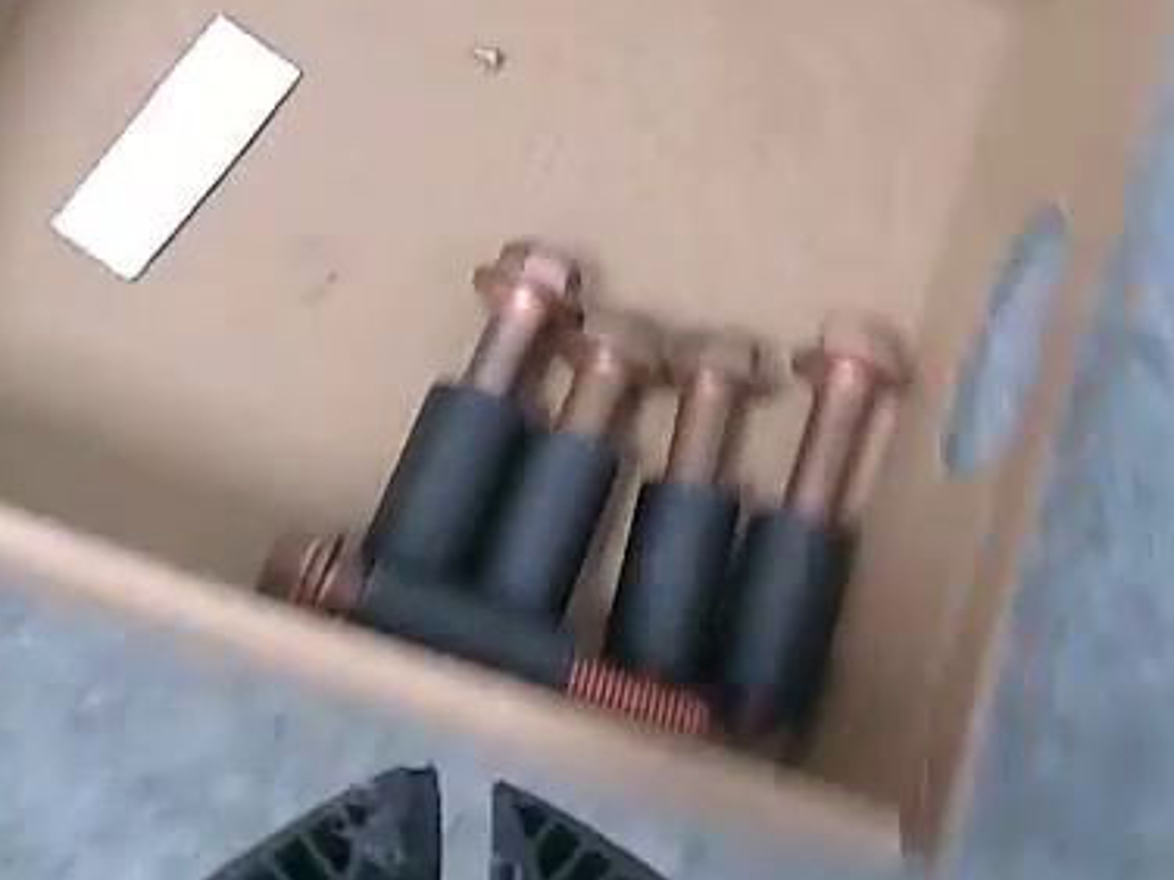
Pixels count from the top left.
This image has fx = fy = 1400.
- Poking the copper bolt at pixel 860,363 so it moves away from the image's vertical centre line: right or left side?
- Left
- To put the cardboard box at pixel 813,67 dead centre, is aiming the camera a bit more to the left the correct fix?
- No
